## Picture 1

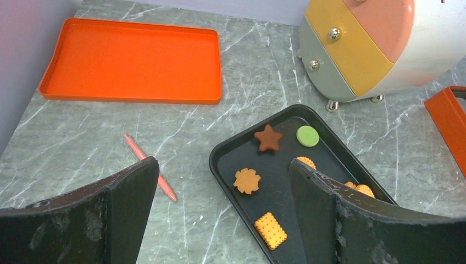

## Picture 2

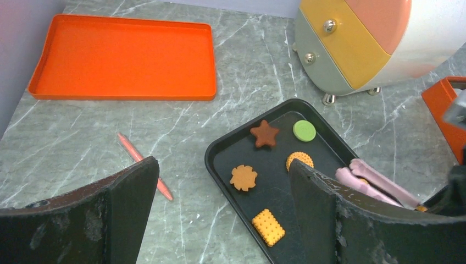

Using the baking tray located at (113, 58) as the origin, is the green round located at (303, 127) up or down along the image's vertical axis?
down
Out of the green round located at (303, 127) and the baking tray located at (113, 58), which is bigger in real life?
baking tray
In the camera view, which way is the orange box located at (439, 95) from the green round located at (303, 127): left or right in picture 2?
right
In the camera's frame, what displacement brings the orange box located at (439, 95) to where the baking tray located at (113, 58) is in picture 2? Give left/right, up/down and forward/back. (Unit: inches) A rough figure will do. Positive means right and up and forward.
(-27, 3, -2)
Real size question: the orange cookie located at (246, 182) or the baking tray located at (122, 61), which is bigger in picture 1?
baking tray
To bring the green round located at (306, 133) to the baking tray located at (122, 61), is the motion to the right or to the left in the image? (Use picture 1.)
left
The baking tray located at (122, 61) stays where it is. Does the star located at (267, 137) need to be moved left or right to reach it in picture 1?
left
